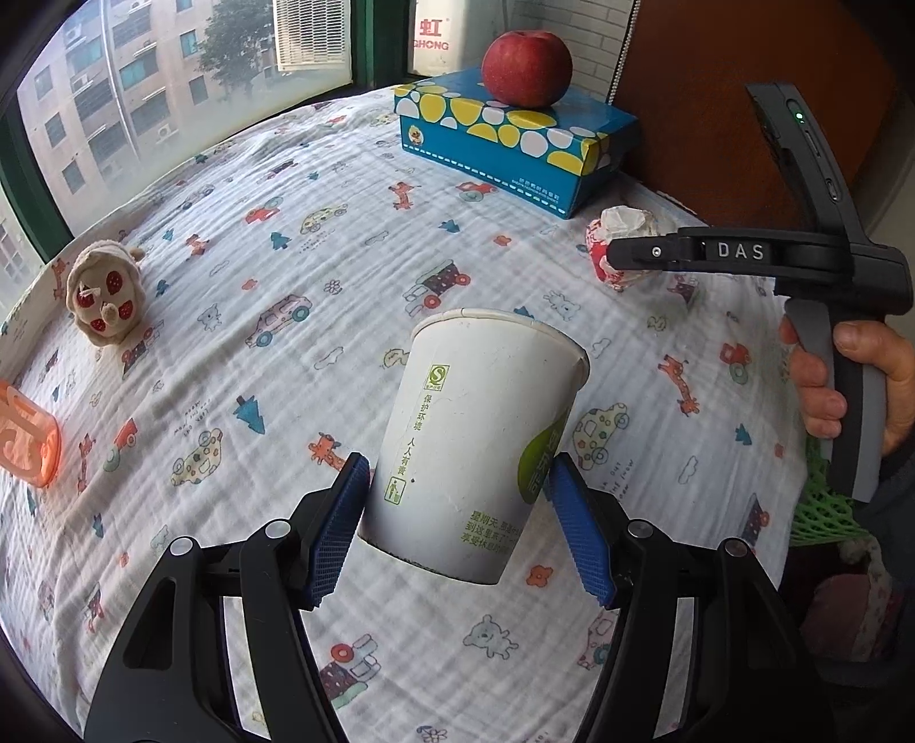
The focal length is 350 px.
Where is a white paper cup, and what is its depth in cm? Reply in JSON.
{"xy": [486, 435], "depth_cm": 10.0}
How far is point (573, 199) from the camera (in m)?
0.276
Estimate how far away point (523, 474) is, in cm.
10.1
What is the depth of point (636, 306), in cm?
24.8
